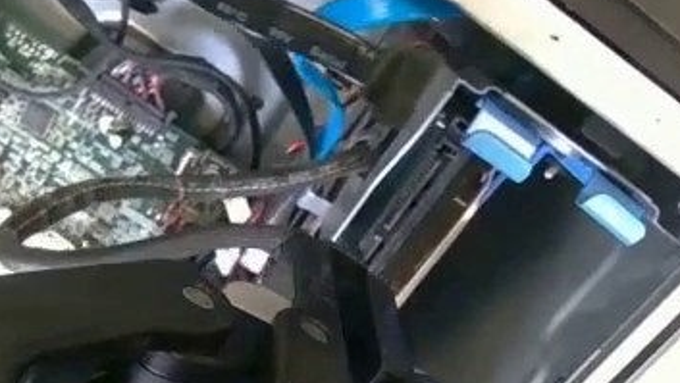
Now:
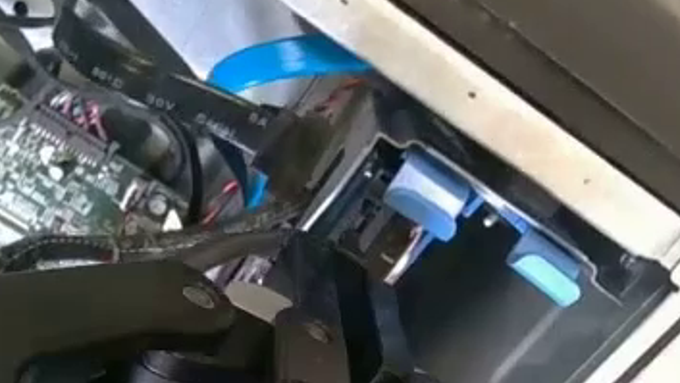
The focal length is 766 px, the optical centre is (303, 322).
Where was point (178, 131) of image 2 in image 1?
[237, 99]
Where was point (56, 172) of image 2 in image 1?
[115, 140]
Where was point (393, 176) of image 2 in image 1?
[470, 121]
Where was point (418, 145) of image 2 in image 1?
[496, 91]
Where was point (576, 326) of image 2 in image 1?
[633, 271]
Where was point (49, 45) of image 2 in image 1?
[114, 15]
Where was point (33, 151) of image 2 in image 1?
[92, 120]
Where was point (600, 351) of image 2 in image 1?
[661, 289]
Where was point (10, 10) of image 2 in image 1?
out of view
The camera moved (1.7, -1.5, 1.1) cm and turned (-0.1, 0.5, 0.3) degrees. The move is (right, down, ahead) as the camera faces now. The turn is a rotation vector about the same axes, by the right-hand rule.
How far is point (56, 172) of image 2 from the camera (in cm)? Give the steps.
In image 1: (115, 140)
Lens distortion: small
Corrected for the turn = (115, 140) rotated by (0.1, -0.5, -0.3) degrees = (107, 139)
Disparity in x = 107 - 56 = 51 px
Pixels from centre = 107 - 303 = -196 px
Depth = (focal length * move right - pixels from centre * move ahead) / disparity = (766 * 1.7 - (-196) * 1.1) / 51 = (1302.2 - (-215.6)) / 51 = 1517.8 / 51 = 29.8 cm
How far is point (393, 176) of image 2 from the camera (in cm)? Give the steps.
In image 1: (470, 121)
Lens distortion: small
Corrected for the turn = (470, 121) rotated by (0.1, -0.5, -0.3) degrees = (462, 119)
Disparity in x = 462 - 393 = 69 px
Pixels from centre = 462 - 303 = 159 px
Depth = (focal length * move right - pixels from centre * move ahead) / disparity = (766 * 1.7 - 159 * 1.1) / 69 = (1302.2 - 174.9) / 69 = 1127.3 / 69 = 16.3 cm
